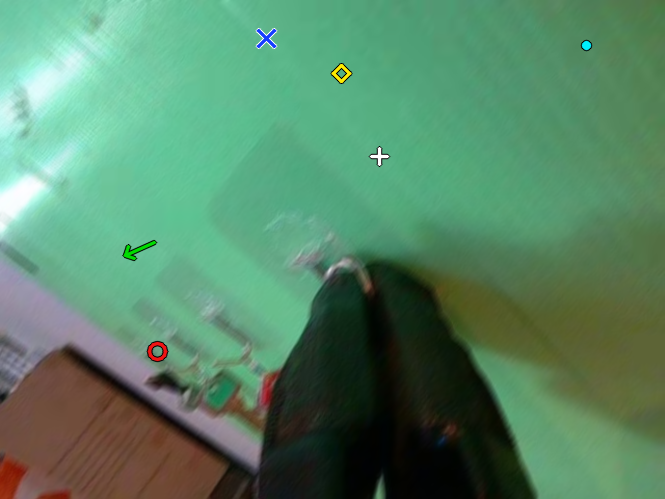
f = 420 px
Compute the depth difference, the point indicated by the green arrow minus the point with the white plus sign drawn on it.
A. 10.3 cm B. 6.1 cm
A
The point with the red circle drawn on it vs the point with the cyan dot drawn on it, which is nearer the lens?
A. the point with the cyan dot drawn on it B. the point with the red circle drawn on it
A
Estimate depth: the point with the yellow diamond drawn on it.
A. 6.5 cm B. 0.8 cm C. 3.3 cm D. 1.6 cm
A
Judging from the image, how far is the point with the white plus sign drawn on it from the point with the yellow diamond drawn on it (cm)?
1.6 cm
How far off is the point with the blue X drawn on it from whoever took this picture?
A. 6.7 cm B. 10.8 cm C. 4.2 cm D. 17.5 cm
A
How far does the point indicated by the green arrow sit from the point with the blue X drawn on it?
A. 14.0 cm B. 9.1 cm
A
